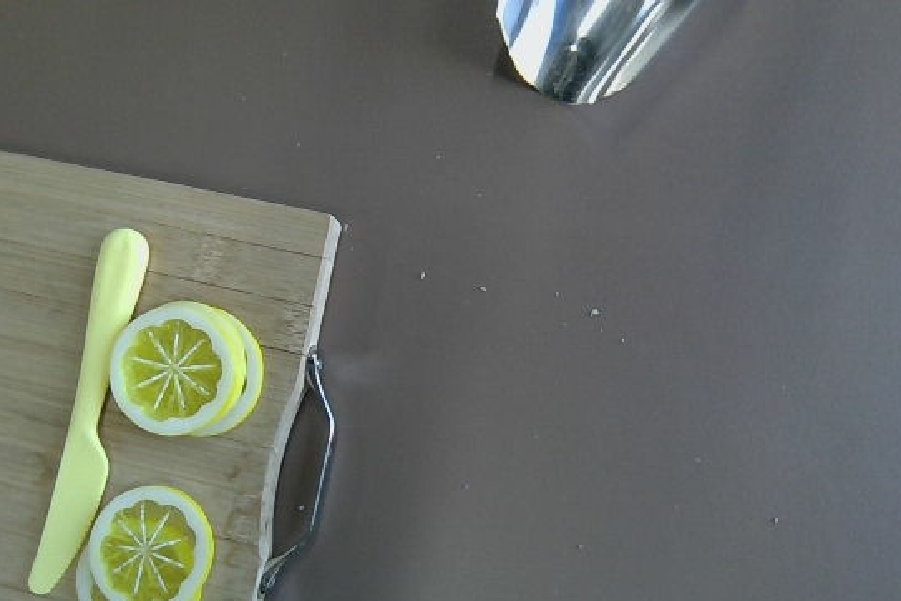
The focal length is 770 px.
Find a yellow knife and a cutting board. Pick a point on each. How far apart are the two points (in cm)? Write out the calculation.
Yellow knife: at (123, 249), depth: about 34.7 cm
Cutting board: at (12, 228), depth: about 36.3 cm
Gap in the image plane: about 6.1 cm
Depth gap = 36.3 - 34.7 = 1.6 cm
Distance = sqrt(gap in the image plane^2 + depth gap^2) = sqrt(6.1^2 + 1.6^2) = 6.3 cm
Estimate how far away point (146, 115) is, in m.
0.374
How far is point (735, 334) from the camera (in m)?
0.344
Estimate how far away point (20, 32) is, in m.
0.382
